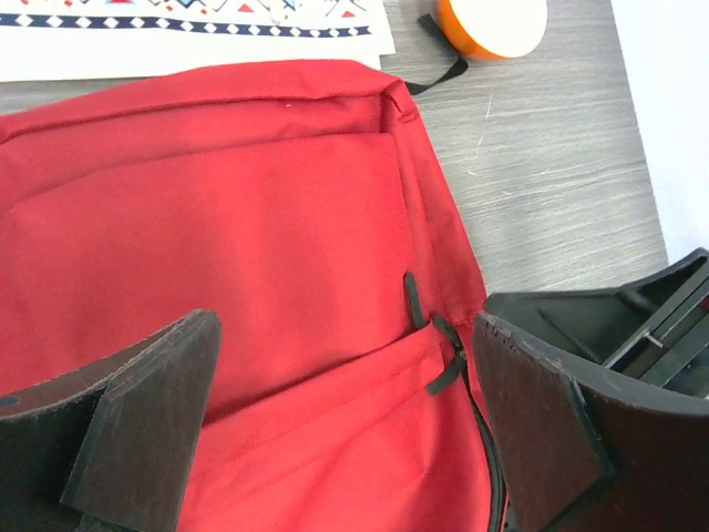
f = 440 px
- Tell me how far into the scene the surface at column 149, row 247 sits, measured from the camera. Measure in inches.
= 9.1
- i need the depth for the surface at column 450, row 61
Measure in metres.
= 0.448
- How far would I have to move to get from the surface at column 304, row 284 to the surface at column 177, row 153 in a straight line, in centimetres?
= 10.5
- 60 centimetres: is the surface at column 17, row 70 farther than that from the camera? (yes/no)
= no
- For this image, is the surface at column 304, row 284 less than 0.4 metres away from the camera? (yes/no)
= yes
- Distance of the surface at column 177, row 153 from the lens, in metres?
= 0.245
